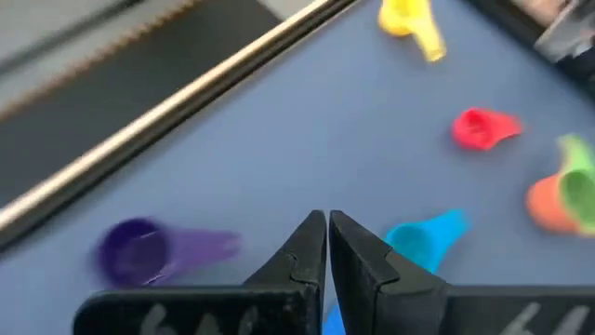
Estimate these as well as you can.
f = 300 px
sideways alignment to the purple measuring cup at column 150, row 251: left by 6.9 inches
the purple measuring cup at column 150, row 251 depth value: 12.9 inches
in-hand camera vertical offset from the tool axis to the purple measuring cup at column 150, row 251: down by 5.5 inches
